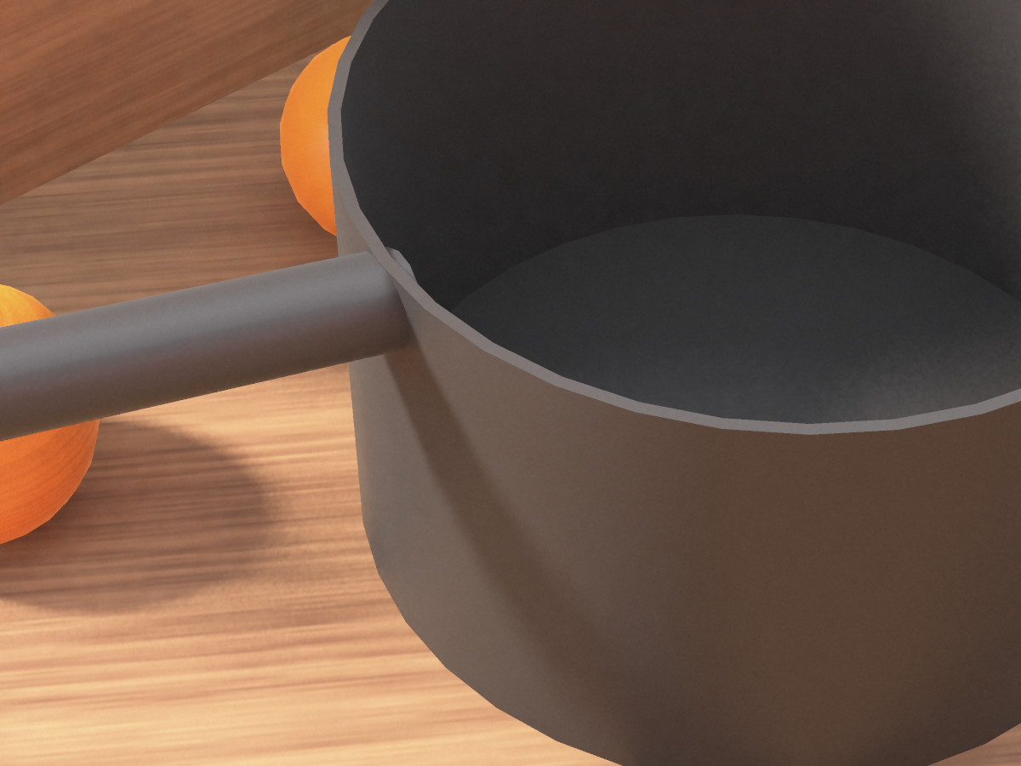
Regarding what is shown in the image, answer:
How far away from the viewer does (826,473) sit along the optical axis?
585 millimetres

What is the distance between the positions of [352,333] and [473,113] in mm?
140

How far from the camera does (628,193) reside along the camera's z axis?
0.782m

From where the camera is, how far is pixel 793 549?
23.67 inches

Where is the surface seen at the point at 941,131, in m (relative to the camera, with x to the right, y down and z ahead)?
(0.110, -0.064, 0.756)

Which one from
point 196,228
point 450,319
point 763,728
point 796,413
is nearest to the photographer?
point 450,319

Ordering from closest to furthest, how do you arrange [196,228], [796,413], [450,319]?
[450,319] < [796,413] < [196,228]

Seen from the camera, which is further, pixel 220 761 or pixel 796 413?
pixel 796 413

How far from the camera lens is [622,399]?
584 millimetres

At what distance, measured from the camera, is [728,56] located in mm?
757

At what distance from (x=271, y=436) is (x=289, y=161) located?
76 millimetres

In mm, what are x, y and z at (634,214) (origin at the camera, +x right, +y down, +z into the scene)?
(33, -45, 788)

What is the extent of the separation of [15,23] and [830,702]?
11.35 inches

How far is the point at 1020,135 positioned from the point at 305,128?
0.182m

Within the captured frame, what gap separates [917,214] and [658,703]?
190 millimetres

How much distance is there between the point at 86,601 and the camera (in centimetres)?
69.9

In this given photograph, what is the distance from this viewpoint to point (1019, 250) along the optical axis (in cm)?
75.9

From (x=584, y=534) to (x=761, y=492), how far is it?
0.043m

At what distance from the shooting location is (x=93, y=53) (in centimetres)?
79.3

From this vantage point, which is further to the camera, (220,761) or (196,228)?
(196,228)

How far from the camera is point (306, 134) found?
0.759m

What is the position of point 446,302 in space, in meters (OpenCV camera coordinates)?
(-0.017, -0.021, 0.762)
